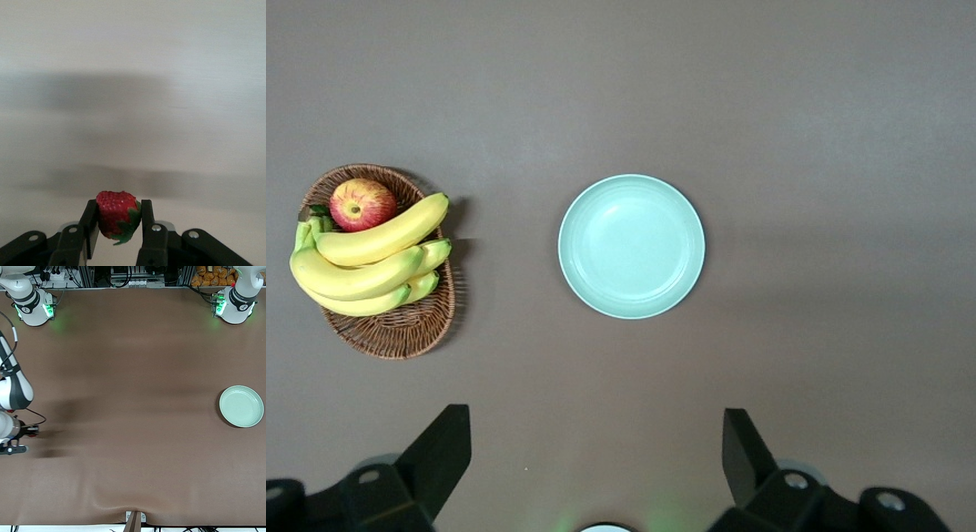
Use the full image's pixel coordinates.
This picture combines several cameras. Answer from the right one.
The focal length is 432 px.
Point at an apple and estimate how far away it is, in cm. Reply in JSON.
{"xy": [360, 203], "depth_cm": 53.8}
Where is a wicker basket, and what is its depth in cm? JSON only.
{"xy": [393, 326], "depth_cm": 63.7}
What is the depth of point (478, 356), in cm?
64.9
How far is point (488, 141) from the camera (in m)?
0.588
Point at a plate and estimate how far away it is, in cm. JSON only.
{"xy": [632, 246], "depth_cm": 60.3}
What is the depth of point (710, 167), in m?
0.581
